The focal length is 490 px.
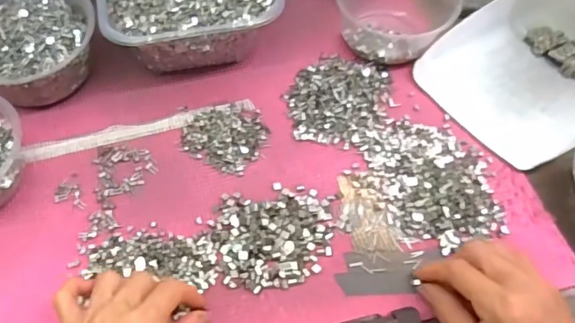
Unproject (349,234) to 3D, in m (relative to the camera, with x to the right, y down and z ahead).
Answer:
(0.049, 0.061, 0.424)

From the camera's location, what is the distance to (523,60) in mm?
547

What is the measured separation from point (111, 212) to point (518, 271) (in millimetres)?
314

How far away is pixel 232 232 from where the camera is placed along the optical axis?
1.351 ft

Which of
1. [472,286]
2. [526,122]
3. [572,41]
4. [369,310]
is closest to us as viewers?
[472,286]

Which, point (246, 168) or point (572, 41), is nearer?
point (246, 168)

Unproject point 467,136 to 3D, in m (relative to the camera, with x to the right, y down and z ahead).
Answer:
(0.160, -0.023, 0.480)

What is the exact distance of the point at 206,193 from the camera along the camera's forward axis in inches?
17.17

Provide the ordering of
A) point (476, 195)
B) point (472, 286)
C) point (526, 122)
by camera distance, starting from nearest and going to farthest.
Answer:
point (472, 286)
point (476, 195)
point (526, 122)

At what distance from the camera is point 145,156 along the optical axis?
44.9cm

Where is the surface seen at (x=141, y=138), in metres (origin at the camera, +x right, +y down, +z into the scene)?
(-0.141, -0.022, 0.459)

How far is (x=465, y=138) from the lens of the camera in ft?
1.57

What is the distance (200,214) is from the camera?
16.72 inches

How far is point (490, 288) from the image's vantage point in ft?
1.15

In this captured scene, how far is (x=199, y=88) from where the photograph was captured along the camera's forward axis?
50.3cm

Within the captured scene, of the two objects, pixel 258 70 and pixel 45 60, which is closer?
pixel 45 60

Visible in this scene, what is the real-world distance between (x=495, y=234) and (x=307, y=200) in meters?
0.15

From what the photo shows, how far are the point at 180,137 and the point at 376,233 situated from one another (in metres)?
0.20

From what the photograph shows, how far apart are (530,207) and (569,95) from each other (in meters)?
0.14

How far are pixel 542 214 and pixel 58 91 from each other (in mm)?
447

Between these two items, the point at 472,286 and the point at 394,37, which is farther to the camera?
the point at 394,37

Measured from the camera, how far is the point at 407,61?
515 mm

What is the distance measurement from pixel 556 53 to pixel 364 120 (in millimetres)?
213
